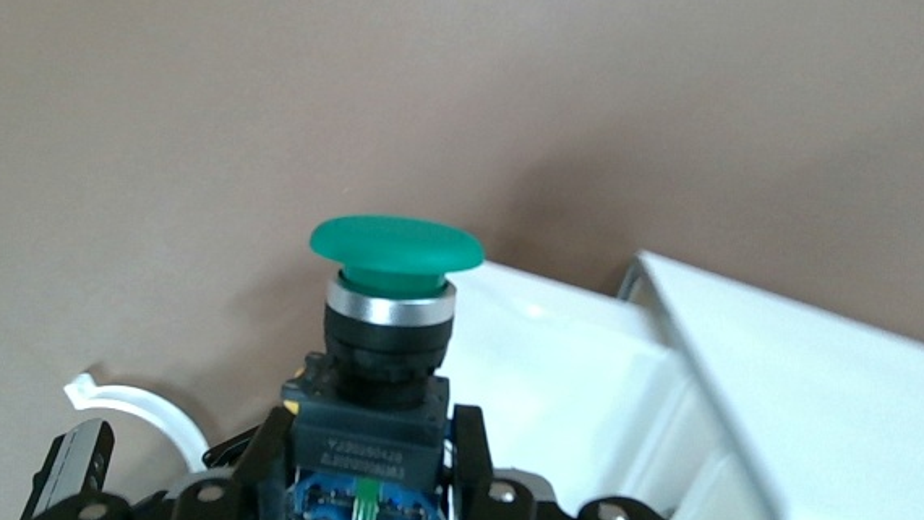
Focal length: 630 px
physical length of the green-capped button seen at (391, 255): 1.4 inches
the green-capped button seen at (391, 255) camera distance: 5.3 inches
